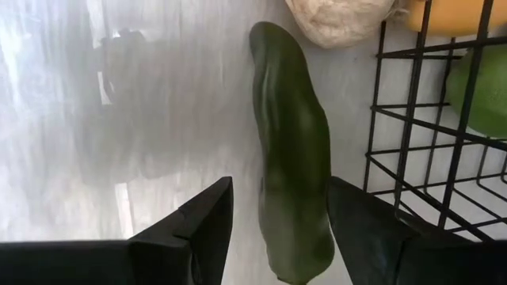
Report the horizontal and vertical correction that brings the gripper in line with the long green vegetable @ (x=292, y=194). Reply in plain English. Lining up the fingers on the long green vegetable @ (x=292, y=194) means moving them 0.6 centimeters right and 0.2 centimeters down.
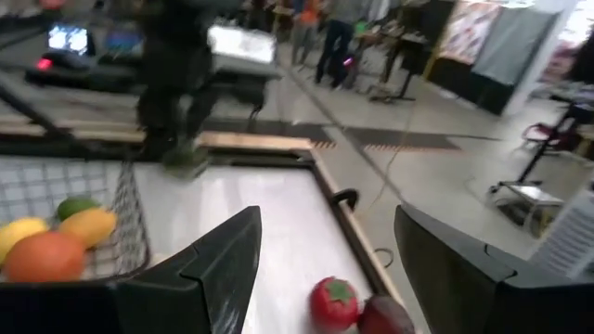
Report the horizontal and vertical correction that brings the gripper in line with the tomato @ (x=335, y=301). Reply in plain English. Lining up the fingers on the tomato @ (x=335, y=301) means moving them 3.4 centimeters right and 24.3 centimeters down.
